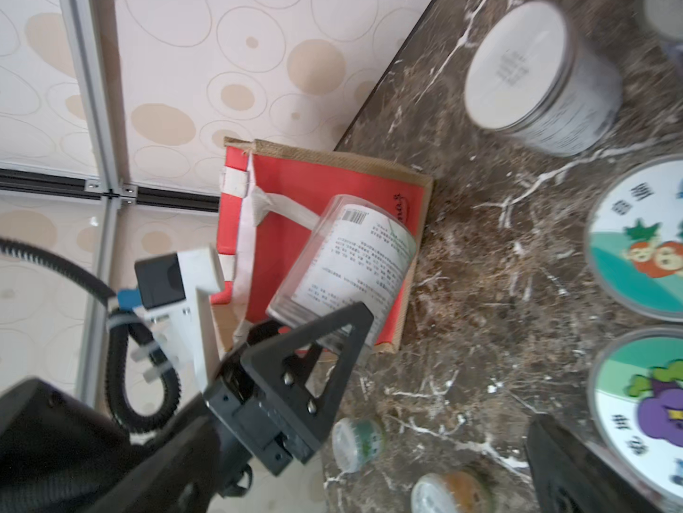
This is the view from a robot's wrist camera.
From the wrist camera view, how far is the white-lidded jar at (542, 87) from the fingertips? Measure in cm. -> 23.0 cm
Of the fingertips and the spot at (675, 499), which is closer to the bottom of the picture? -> the spot at (675, 499)
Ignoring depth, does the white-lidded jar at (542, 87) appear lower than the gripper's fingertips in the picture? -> no
